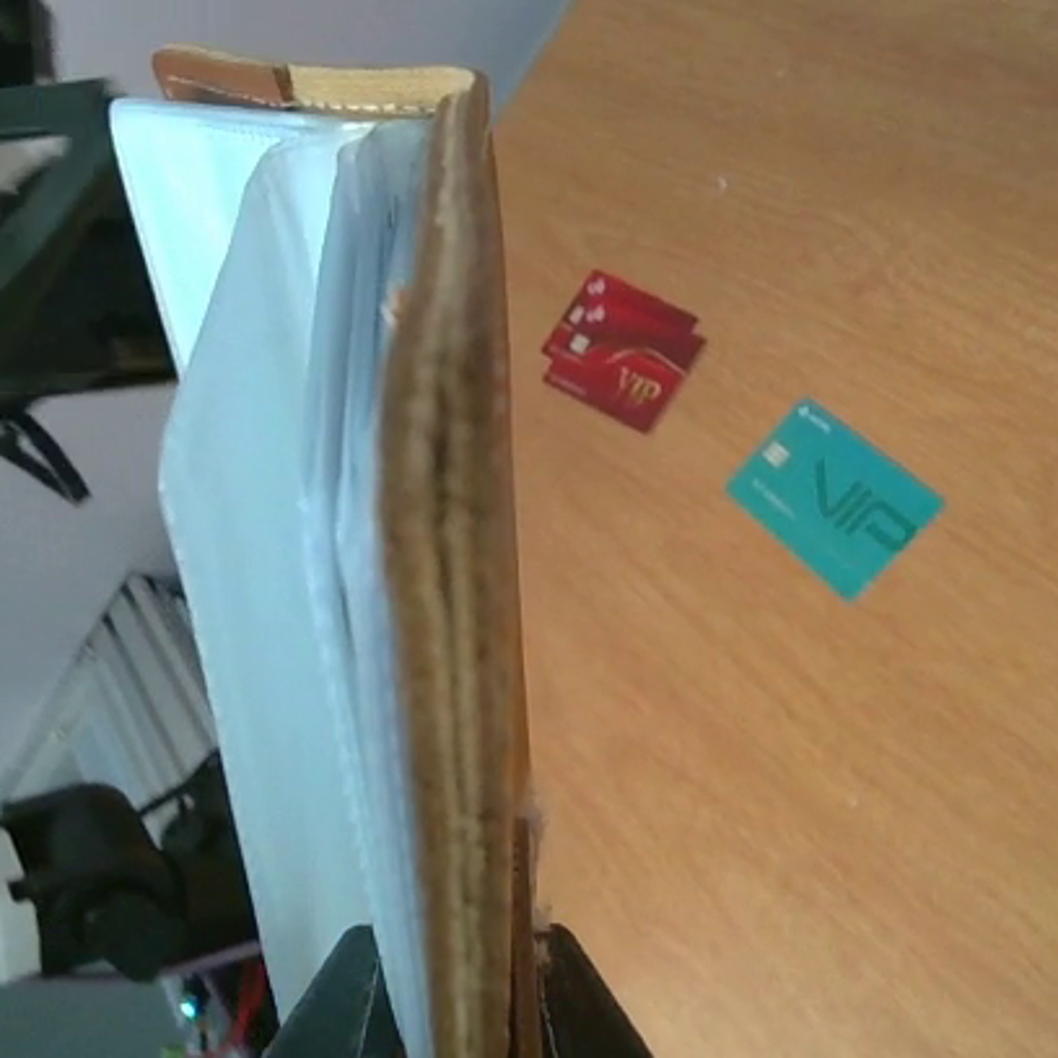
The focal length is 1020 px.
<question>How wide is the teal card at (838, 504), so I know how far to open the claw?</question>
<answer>approx. 5.3 cm</answer>
